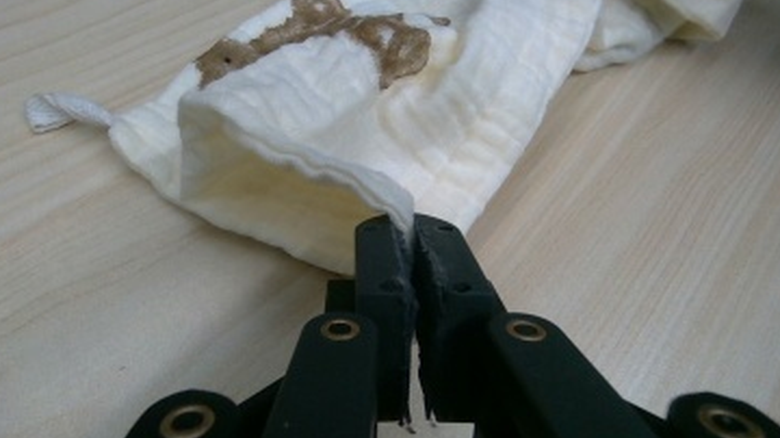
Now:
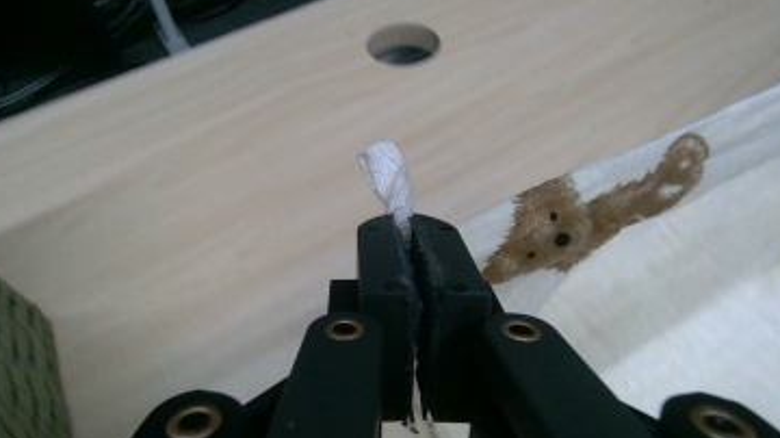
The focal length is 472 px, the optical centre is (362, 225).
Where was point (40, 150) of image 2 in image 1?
out of view
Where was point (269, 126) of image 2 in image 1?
out of view
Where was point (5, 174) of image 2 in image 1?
out of view
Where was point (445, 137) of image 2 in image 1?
out of view
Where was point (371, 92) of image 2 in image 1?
out of view
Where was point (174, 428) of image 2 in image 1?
on the gripper
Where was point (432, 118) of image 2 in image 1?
out of view
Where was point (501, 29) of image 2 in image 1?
out of view
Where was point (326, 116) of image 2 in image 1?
out of view
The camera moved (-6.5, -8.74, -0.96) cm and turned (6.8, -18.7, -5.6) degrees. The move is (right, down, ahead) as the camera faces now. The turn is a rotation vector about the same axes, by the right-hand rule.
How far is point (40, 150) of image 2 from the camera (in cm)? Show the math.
In image 1: out of view, so can't triangulate
Depth by eye ≈ 28.0 cm
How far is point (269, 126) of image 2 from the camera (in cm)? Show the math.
In image 1: out of view, so can't triangulate
Depth by eye ≈ 27.8 cm
